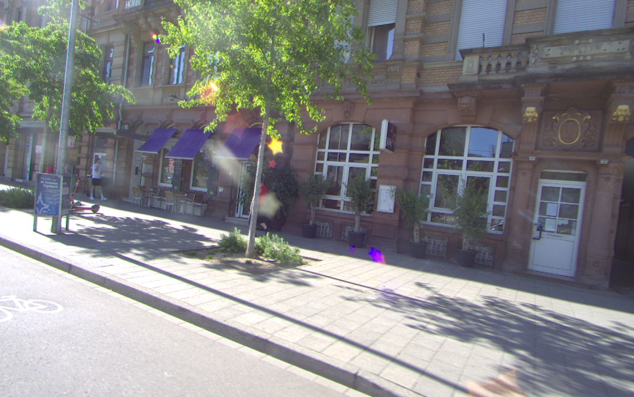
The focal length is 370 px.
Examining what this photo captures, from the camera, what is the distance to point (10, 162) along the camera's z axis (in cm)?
2431

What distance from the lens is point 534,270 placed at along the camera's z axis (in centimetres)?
964

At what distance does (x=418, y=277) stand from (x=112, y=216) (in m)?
10.1

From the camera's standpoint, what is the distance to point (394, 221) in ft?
35.9

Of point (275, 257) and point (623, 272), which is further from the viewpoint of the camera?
point (623, 272)

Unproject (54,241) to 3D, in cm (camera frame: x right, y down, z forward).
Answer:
(-533, 83, 736)

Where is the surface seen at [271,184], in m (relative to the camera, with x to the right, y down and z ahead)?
(-1.49, -0.43, 12.07)

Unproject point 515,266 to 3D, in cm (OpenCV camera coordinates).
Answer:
(499, 165, 931)

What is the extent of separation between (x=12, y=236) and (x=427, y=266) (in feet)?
30.1

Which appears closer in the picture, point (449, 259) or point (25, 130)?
point (449, 259)

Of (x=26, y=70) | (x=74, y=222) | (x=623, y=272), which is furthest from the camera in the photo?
(x=623, y=272)

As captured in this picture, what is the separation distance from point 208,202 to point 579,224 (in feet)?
41.9

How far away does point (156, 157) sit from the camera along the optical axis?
56.6ft

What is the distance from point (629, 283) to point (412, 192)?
6.91m

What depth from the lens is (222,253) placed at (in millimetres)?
8061

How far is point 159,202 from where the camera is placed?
54.3 ft

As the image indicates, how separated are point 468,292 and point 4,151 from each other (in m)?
31.9

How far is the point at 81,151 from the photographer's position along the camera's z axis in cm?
2013

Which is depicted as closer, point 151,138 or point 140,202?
point 140,202

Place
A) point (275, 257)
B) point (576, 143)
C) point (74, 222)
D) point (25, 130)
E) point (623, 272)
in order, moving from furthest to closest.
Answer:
point (25, 130), point (623, 272), point (74, 222), point (576, 143), point (275, 257)

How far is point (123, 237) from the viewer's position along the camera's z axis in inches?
335

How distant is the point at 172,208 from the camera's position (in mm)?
16268

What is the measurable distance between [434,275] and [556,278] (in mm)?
3393
